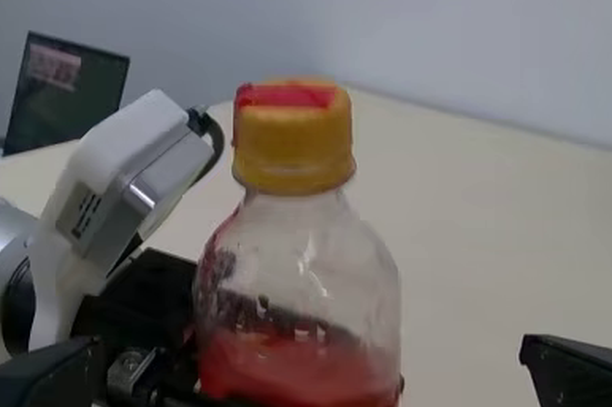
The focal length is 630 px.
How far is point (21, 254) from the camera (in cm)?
22.9
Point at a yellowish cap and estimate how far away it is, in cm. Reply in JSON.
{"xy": [292, 122], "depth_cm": 15.0}
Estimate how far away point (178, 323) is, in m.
0.207
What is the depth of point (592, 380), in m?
0.083
